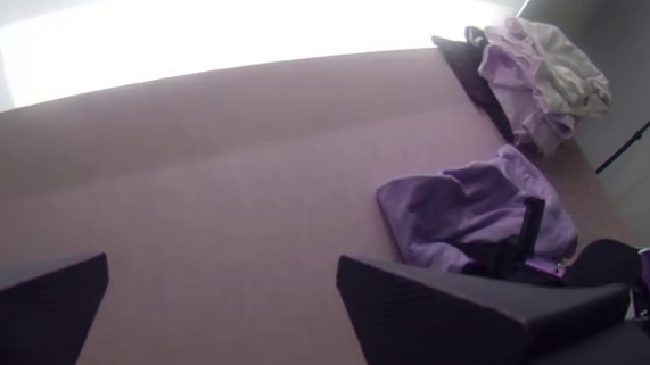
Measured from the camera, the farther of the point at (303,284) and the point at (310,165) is the point at (310,165).
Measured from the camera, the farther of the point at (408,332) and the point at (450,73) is the point at (450,73).
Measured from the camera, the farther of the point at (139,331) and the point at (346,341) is the point at (346,341).
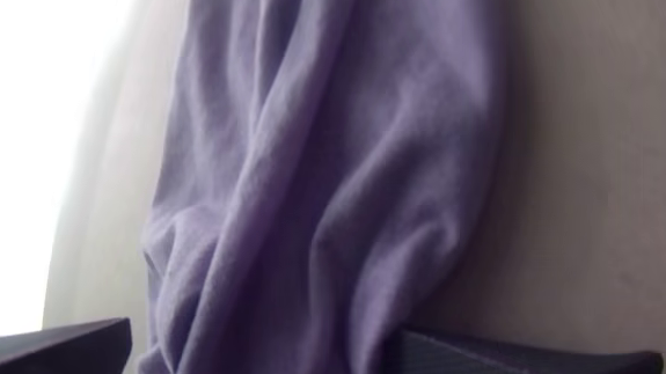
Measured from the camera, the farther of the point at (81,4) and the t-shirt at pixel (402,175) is the point at (81,4).
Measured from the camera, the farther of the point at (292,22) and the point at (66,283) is the point at (66,283).
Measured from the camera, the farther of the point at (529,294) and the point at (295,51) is the point at (295,51).
